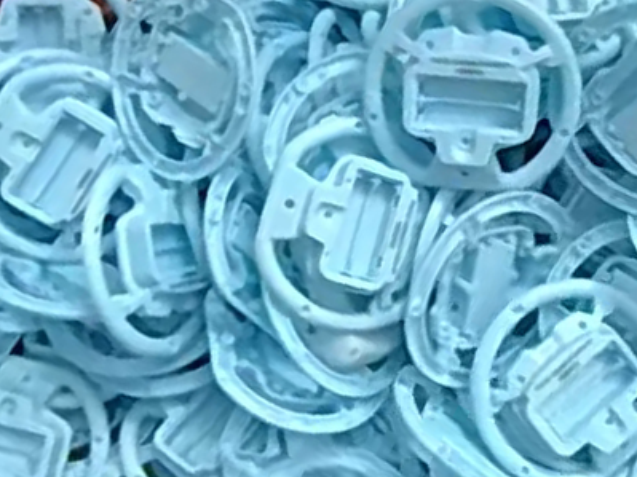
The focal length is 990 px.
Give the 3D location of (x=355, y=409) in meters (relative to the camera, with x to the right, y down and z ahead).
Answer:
(0.020, 0.088, 0.521)

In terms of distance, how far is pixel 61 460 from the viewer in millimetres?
574

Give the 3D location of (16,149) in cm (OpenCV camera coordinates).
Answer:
(-15.4, -4.7, 54.2)

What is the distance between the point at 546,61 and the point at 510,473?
0.20m

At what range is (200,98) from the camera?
51.2cm

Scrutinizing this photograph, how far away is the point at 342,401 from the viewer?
52.3 centimetres

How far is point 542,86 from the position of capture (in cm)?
47.3

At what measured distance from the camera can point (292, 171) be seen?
1.587 ft

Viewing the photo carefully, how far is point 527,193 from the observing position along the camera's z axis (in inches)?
18.78

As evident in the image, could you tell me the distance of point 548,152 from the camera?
47.1 centimetres

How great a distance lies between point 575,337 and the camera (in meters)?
0.48

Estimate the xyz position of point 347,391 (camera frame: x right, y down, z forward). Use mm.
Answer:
(16, 78, 520)

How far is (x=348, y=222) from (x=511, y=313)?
94 millimetres

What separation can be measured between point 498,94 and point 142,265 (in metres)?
0.19

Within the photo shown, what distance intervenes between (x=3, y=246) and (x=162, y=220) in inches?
3.72

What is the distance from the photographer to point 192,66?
1.697 feet
